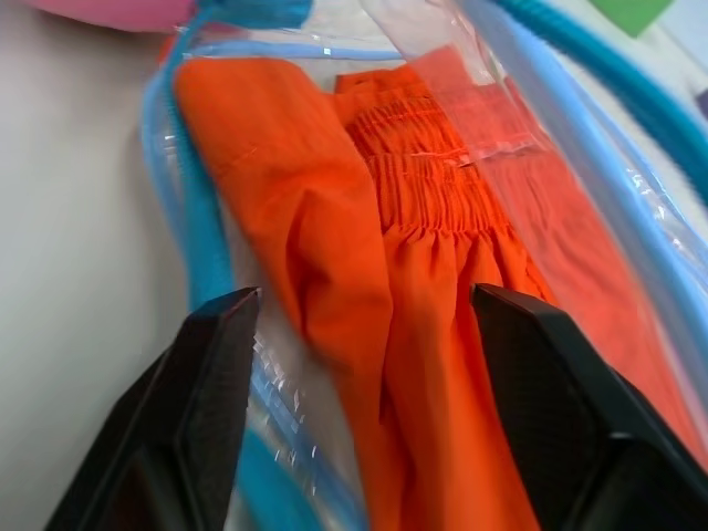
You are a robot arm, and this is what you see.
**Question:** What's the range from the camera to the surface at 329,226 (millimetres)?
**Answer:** 108 millimetres.

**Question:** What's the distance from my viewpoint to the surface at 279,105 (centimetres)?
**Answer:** 11.7 centimetres.

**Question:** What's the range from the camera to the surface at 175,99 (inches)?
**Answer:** 4.6 inches.

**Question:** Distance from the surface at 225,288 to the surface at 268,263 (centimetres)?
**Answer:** 1.3 centimetres.

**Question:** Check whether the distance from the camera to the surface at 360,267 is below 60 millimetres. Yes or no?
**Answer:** No.

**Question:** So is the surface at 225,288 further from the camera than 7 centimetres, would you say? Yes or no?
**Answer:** Yes.

